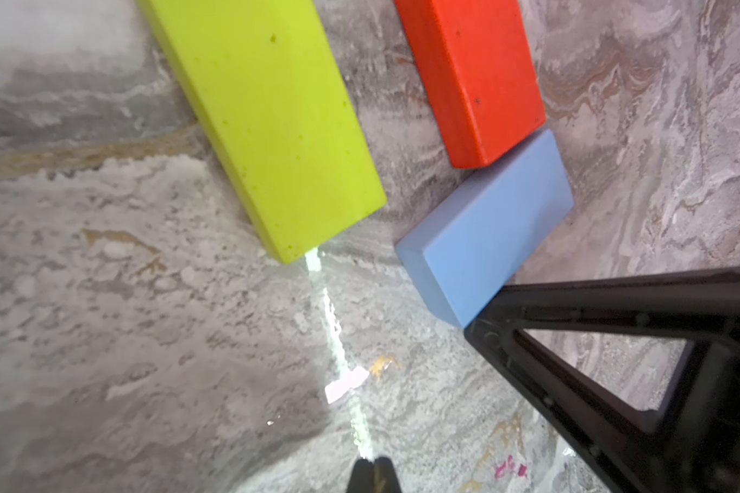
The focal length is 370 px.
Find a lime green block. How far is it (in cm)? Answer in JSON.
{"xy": [227, 2], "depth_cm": 6.8}
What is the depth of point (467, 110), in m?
0.10
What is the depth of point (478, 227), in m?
0.11
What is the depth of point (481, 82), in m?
0.10
